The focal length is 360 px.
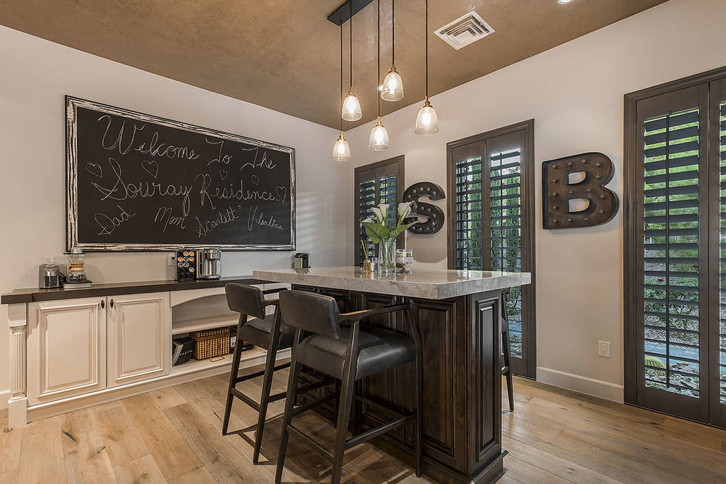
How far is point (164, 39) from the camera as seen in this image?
9.08ft

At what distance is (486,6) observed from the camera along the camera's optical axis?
95.2 inches

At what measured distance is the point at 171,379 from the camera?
3.00 meters

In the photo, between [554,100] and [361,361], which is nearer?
[361,361]

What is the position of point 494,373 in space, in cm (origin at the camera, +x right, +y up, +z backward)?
(66, -66, -181)

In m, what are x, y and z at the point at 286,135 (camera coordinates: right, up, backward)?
(-0.93, 1.29, -4.34)

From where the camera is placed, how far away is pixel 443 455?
1.74m

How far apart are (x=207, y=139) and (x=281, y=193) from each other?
3.19ft

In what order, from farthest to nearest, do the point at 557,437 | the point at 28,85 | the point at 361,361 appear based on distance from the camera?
1. the point at 28,85
2. the point at 557,437
3. the point at 361,361

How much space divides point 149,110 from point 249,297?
236cm

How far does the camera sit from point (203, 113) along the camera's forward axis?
3643 mm

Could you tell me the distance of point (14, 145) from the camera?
2645 millimetres

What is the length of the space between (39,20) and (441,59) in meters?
3.04

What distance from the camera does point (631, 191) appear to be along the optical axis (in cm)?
253

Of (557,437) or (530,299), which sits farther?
(530,299)

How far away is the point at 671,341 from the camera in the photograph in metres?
2.34

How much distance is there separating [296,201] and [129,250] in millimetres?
1859

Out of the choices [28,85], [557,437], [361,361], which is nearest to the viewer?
[361,361]

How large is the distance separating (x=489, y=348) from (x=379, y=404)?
0.71 m

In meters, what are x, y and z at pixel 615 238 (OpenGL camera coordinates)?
(1.84, 0.03, -2.61)

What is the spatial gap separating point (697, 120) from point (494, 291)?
1836mm

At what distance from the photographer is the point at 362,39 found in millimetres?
2787

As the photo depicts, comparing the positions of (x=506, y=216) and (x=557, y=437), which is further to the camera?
(x=506, y=216)
